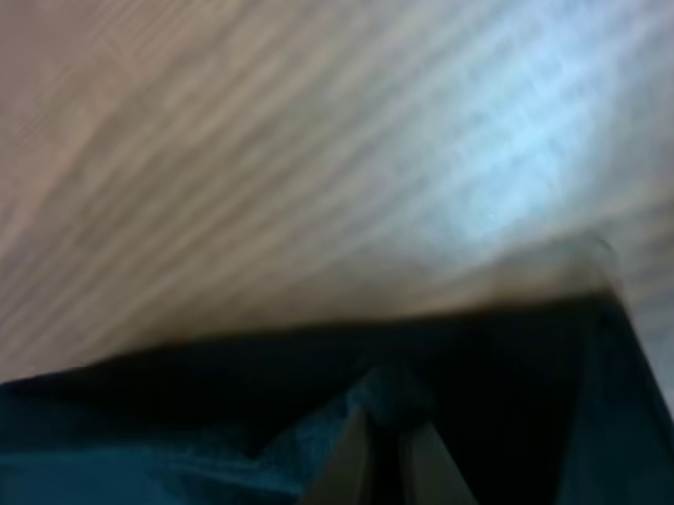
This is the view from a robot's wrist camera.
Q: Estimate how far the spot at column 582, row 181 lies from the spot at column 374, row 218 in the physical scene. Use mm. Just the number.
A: 68
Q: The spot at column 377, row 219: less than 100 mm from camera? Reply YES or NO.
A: NO.
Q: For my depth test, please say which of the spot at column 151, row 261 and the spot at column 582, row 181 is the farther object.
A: spot at column 151, row 261
